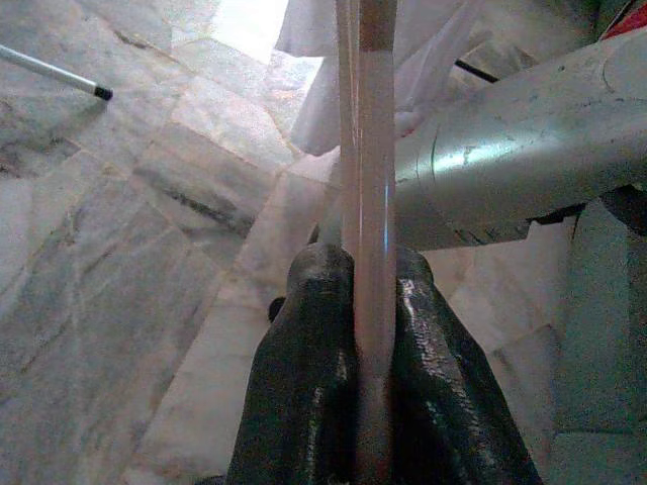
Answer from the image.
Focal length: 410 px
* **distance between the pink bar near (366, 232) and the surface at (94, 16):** 44.1 in
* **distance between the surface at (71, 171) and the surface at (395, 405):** 33.8 in
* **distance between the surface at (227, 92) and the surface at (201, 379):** 24.1 in
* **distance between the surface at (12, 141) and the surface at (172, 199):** 12.0 in
